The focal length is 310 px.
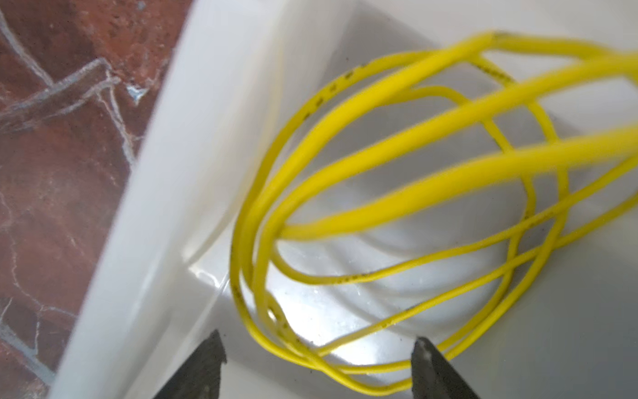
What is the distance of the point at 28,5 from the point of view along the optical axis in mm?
110

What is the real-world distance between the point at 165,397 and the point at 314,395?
89 mm

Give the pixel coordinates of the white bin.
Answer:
(182, 174)

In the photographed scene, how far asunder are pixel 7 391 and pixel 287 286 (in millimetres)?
154

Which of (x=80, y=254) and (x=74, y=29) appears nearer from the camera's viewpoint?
(x=74, y=29)

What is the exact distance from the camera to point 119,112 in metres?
0.118

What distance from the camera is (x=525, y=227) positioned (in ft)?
0.390

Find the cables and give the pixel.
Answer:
(470,174)

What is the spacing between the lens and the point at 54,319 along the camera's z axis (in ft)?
0.470

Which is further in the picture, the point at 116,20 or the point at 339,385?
the point at 339,385

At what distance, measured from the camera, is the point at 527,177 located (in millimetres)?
114

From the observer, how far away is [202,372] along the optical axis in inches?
3.25

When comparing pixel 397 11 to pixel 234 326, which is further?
pixel 234 326

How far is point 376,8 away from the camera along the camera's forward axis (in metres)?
0.103

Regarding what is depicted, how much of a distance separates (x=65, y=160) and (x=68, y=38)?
0.045m

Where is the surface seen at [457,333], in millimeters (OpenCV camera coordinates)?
(57, 51, 131)

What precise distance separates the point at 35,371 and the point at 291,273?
0.452ft

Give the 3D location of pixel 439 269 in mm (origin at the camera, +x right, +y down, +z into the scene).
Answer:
(48, 25, 124)

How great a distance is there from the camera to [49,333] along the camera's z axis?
145 millimetres
